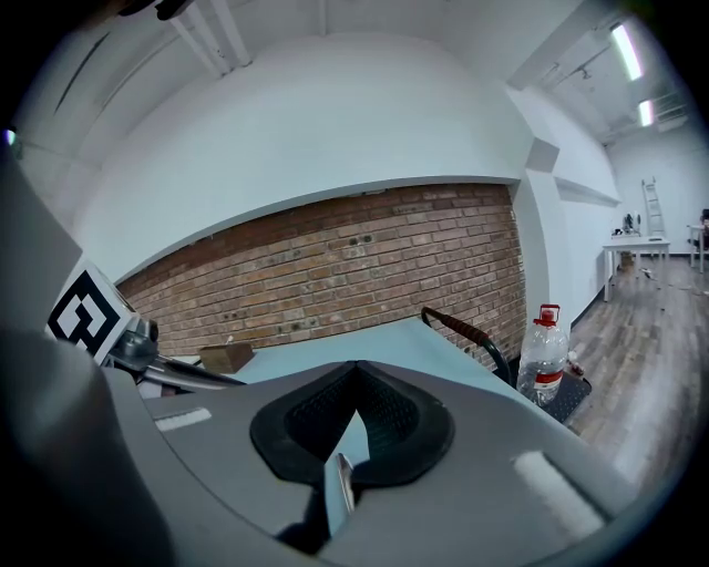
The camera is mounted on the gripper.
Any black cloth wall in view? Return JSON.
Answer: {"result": false}
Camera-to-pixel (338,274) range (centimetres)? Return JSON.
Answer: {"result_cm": 79.9}
